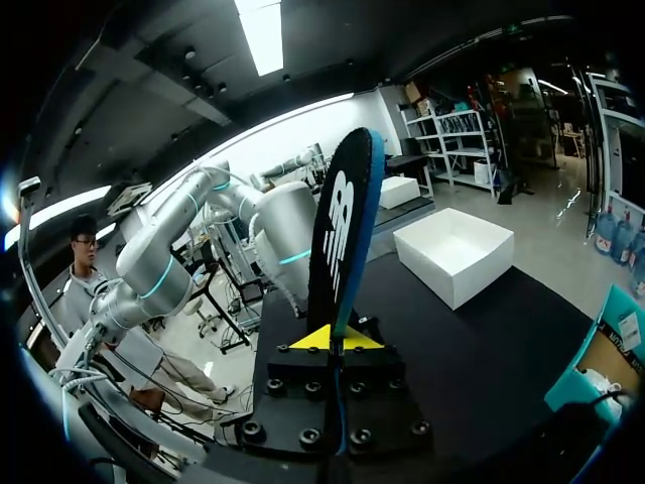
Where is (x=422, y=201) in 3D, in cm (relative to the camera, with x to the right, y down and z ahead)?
(62.2, -34.4, 143.8)

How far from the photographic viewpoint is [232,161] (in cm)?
394.7

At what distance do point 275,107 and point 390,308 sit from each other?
4.698m

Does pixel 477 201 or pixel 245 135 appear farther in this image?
pixel 245 135

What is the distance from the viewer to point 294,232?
316 mm

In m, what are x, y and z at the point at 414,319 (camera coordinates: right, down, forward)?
(0.237, 0.218, 0.597)

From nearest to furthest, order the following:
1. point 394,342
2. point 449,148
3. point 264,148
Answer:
1. point 394,342
2. point 449,148
3. point 264,148

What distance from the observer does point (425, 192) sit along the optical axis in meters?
3.738

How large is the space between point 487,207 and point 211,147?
5.424 meters

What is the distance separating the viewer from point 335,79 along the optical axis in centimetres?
366.5

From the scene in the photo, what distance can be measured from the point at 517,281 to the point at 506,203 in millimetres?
2780

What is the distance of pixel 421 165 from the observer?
10.916 feet

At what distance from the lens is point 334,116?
13.165ft

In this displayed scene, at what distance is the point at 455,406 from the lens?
31.3 cm

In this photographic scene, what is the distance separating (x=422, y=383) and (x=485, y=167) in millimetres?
3505

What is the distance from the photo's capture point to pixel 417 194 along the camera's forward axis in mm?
1538

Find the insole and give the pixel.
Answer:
(338, 232)

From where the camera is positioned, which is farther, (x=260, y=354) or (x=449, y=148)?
(x=449, y=148)
